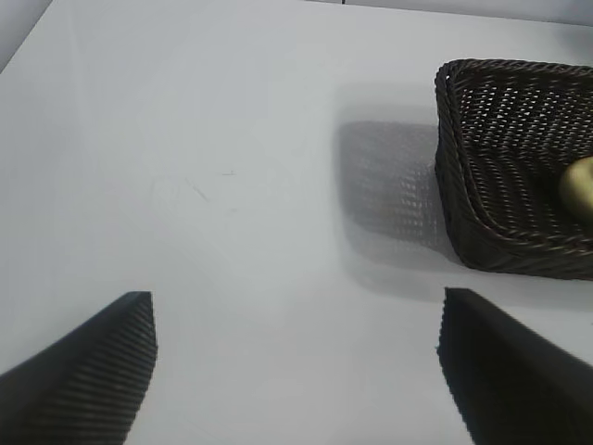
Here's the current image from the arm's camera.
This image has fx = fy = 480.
How far is the spot at pixel (x=407, y=208) from where the picture was taken?
A: 0.452 meters
B: 0.926 meters
A

depth from camera for the spot at pixel (x=309, y=159)
A: 0.276 meters
B: 0.480 meters
C: 0.091 meters
D: 0.158 meters
B

Please report the distance between the lens and the spot at pixel (x=194, y=149).
A: 0.276 meters
B: 0.475 meters
C: 0.161 meters
D: 0.817 meters
B

How far into the scene is the spot at pixel (x=220, y=318), counting from the camera?
A: 0.809 meters
B: 1.775 meters
C: 0.368 meters
D: 0.168 meters
C

